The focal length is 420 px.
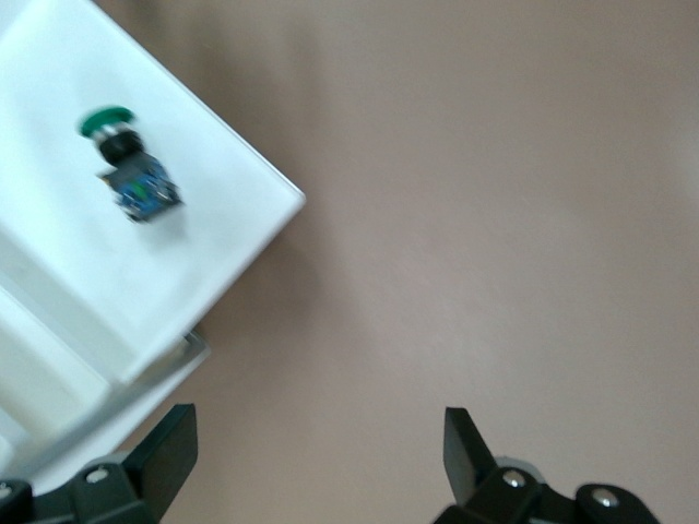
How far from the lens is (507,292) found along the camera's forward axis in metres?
0.40

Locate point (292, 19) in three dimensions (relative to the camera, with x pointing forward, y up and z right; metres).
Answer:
(0.388, 0.227, -0.056)

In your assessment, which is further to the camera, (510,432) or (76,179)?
(510,432)

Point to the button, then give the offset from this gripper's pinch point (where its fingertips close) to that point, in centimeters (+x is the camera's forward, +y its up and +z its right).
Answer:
(128, 164), offset (13.7, 13.1, -15.0)

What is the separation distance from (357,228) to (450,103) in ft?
0.48

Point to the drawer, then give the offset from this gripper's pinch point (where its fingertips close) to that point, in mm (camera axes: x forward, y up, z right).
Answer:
(66, 251), offset (178, 70, -223)

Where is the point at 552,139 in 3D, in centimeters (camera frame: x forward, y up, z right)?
(39.2, 11.6, 18.6)

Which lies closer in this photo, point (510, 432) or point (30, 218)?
point (30, 218)

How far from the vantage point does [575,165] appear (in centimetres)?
39.3

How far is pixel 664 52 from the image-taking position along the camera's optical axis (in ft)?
1.27

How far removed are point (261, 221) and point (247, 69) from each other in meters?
0.16

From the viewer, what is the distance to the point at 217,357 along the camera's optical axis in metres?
0.41

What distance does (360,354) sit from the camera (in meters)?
0.40

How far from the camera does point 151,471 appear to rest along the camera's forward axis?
0.382 feet

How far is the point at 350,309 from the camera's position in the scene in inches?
15.83

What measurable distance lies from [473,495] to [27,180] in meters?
0.40

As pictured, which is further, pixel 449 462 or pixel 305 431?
pixel 305 431

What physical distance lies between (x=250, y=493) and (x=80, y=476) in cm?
35.2

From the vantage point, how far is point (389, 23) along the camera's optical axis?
0.39 metres
